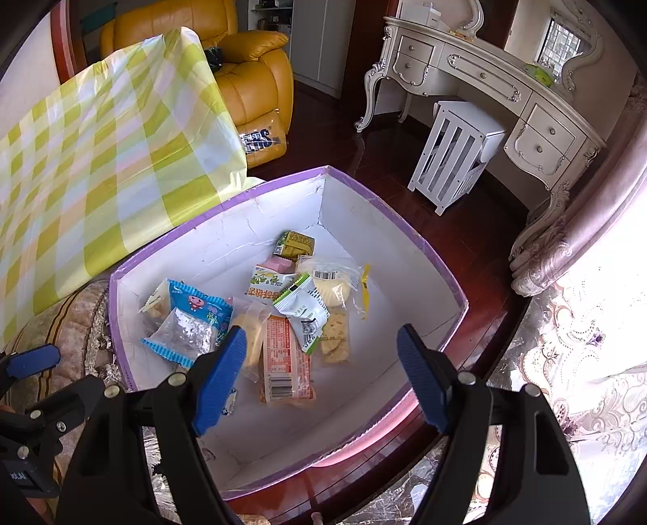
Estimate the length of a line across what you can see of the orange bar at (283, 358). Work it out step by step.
Real size ≈ 5.1 cm
Edge pixels: (262, 359), (311, 358)
Size in pixels = √((311 - 262)² + (359 - 358)²) = 49 px
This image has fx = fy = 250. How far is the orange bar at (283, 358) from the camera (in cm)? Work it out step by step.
Depth = focal length · real size / size in pixels = 250 · 5.1 / 49 = 26.0 cm
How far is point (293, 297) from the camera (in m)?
0.251
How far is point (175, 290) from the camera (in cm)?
22.5
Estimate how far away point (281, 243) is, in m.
0.343
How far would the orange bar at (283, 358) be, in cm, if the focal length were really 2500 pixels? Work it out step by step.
Depth = focal length · real size / size in pixels = 2500 · 5.1 / 49 = 260.2 cm
